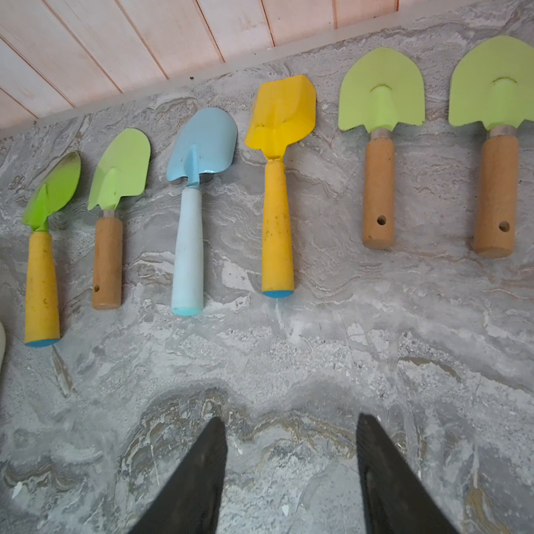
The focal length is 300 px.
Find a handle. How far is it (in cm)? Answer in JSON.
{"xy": [40, 295], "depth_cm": 27.6}
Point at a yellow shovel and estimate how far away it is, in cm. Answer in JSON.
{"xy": [283, 110], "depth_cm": 26.1}
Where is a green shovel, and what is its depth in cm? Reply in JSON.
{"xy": [503, 80], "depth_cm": 23.5}
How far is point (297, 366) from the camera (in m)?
0.228
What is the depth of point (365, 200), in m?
0.230
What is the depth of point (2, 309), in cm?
31.5
